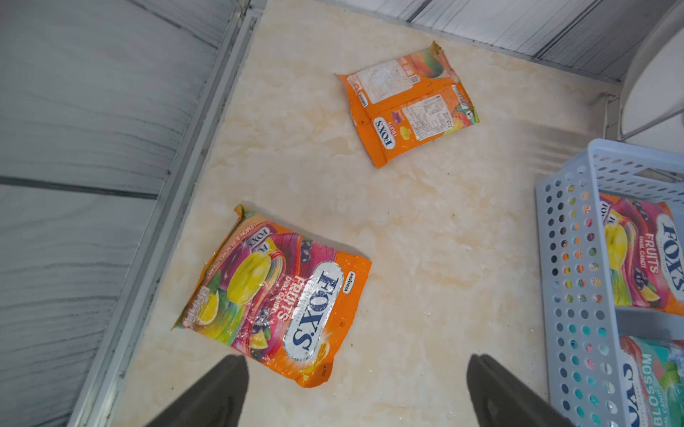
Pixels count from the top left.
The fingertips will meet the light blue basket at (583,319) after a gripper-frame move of 23.4 cm right, 9.9 cm down and 11.1 cm forward.
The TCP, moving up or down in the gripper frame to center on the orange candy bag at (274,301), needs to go 8.5 cm down.
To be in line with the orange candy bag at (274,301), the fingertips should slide 7.6 cm left.
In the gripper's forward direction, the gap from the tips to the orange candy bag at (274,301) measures 11.9 cm.
